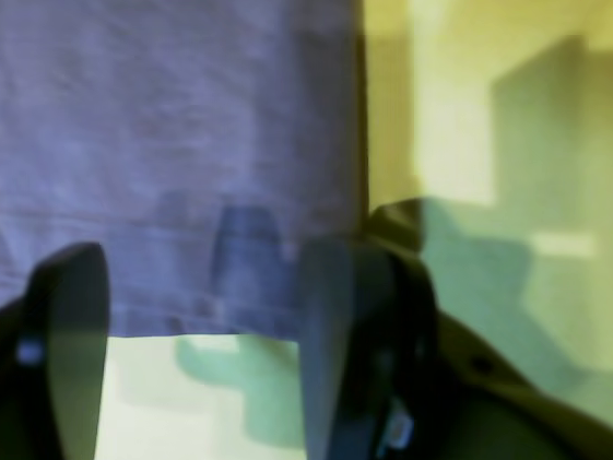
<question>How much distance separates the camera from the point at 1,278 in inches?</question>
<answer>7.8 inches.</answer>
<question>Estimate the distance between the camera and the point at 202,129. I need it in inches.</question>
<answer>6.7 inches.</answer>
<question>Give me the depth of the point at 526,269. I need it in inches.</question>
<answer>6.4 inches.</answer>
